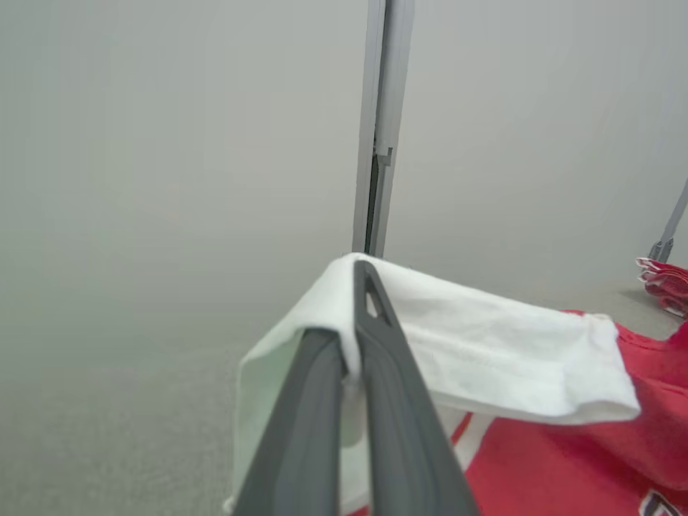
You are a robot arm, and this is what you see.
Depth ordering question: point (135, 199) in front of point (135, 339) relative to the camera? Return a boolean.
true
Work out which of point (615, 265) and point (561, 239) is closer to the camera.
point (561, 239)
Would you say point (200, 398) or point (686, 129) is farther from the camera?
point (686, 129)
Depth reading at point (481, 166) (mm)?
717
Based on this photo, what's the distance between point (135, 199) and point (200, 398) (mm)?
358
